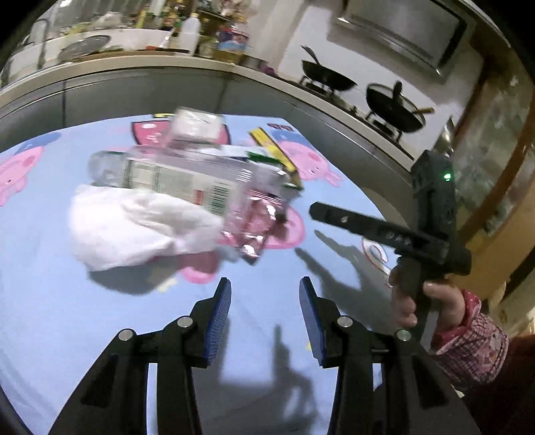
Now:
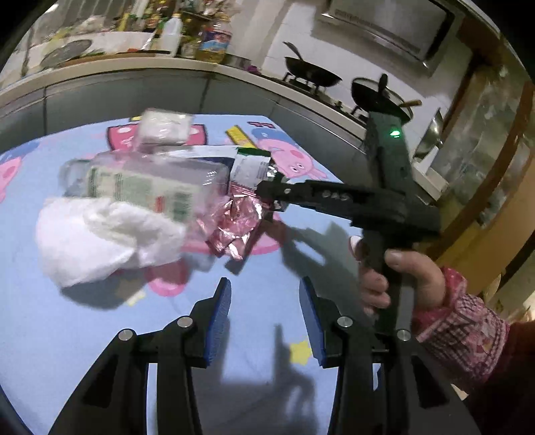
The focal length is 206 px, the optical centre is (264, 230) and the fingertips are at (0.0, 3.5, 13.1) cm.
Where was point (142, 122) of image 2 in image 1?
[174, 119]
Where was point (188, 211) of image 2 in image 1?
[225, 205]
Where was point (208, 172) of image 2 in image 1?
[244, 171]
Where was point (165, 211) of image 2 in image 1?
[203, 204]
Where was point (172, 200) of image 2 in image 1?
[210, 193]
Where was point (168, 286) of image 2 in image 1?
[198, 275]
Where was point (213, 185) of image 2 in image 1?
[248, 182]
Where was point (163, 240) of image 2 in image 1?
[201, 230]
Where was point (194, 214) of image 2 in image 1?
[230, 208]
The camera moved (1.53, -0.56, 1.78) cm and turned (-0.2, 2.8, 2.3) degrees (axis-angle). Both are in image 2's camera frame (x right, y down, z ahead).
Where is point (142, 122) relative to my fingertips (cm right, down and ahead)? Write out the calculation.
Same point in image 1: (174, 119)
Lens distortion: too large to triangulate
Depth ≈ 16.7 cm
Right of the camera ≈ -12.9 cm
Down from the camera ≈ -11.4 cm
From the fingertips = (right, down, depth) - fingertips = (-12.9, -11.4, 16.7) - (0.0, 3.5, 13.1) = (-12.9, -14.9, 3.6) cm
Between the fingers? no
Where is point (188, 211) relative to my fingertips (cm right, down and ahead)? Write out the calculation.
Same point in image 1: (225, 205)
Lens distortion: too large to triangulate
Depth ≈ 13.4 cm
Right of the camera ≈ -5.3 cm
Down from the camera ≈ -1.3 cm
From the fingertips = (right, down, depth) - fingertips = (-5.3, -1.3, 13.4) - (0.0, 3.5, 13.1) = (-5.3, -4.8, 0.3) cm
Between the fingers? no
